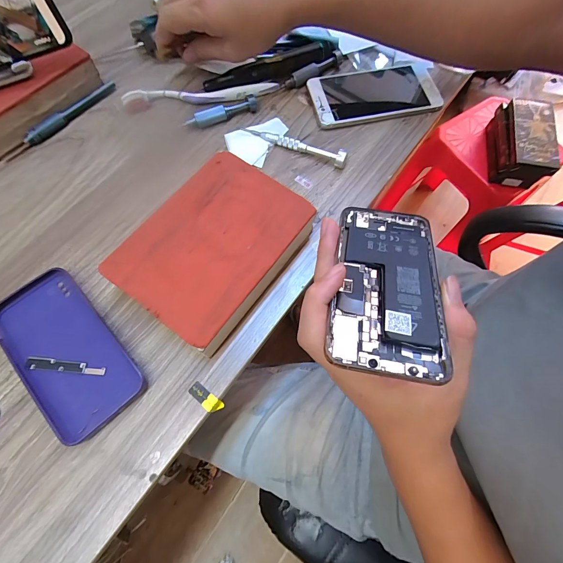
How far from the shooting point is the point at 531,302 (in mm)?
262

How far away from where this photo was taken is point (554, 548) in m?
0.173

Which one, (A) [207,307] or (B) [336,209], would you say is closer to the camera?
(A) [207,307]

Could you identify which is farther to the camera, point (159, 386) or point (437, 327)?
point (159, 386)

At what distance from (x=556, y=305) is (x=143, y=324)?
34.6cm

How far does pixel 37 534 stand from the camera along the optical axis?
22.5cm

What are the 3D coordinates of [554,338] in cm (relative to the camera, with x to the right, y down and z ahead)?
(21.7, 4.5, 24.7)

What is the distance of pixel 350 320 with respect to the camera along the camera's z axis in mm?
188

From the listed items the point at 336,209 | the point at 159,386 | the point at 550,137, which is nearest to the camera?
the point at 159,386

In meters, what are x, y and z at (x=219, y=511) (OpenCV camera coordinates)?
(-0.164, 0.613, 0.831)

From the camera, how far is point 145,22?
0.373 metres

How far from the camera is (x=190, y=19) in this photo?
11.62 inches

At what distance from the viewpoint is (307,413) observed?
39.4cm

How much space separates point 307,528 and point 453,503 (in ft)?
0.977

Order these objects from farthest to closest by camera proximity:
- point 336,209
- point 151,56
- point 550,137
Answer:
point 550,137 > point 151,56 > point 336,209

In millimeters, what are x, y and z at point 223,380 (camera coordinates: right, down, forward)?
(-49, 84, 265)

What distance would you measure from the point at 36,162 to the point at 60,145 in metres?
0.032

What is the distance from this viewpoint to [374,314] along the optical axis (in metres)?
0.191

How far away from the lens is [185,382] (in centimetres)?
26.4

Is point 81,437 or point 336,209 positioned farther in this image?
point 336,209

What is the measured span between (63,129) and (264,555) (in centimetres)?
100.7

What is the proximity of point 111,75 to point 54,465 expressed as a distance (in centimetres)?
43.6

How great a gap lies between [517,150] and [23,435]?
861 millimetres
